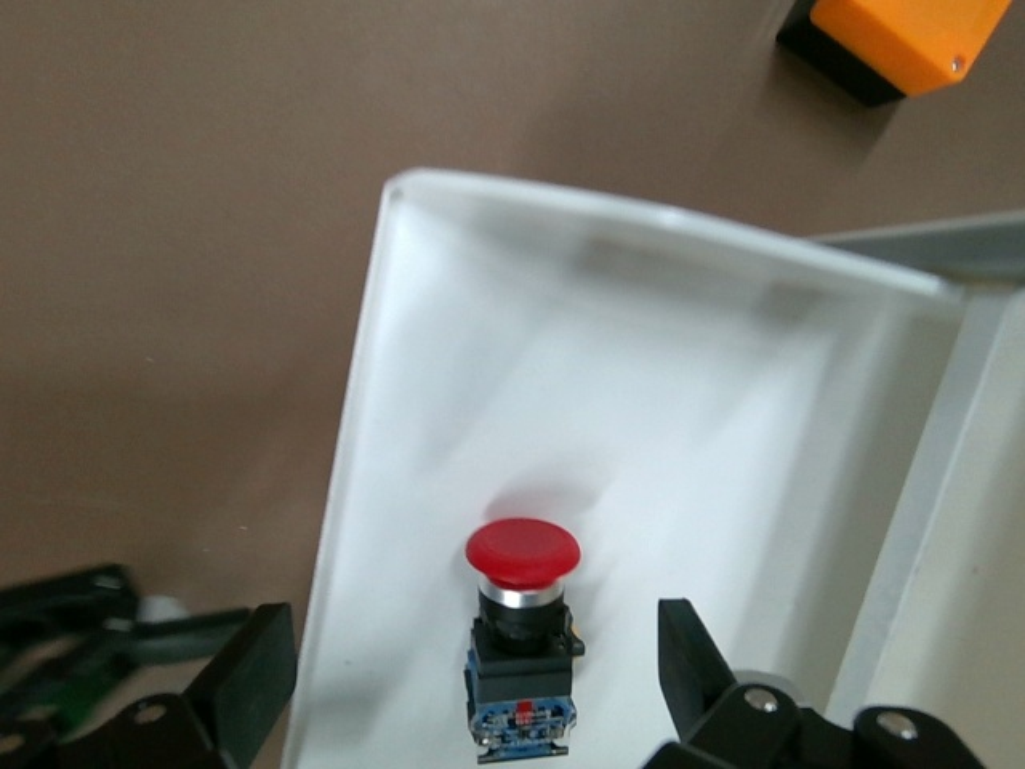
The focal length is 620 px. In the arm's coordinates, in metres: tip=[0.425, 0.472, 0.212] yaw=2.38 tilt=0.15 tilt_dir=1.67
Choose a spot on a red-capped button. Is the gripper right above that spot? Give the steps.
Red-capped button: at (521, 553)
Where the gripper would land: (467, 541)
Gap right in the picture ≈ 0.017 m
Gap up in the picture ≈ -0.002 m
Picture right, in the arm's axes = (cos(yaw), sin(yaw)) = (cos(2.38), sin(2.38)) = (-0.724, 0.690)
Picture up, in the arm's axes = (-sin(yaw), cos(yaw)) = (-0.690, -0.724)
Move = gap right × picture right + gap up × picture up = 0.017 × (-0.724, 0.690) + (-0.002) × (-0.690, -0.724) = (-0.011, 0.013) m
Goal = tip + move = (0.425, 0.472) + (-0.011, 0.013) = (0.414, 0.485) m
Length of the move = √((-0.011)² + 0.013²) = 0.017 m
Lined up (within 0.02 m)? 0.017 < 0.02, so yes
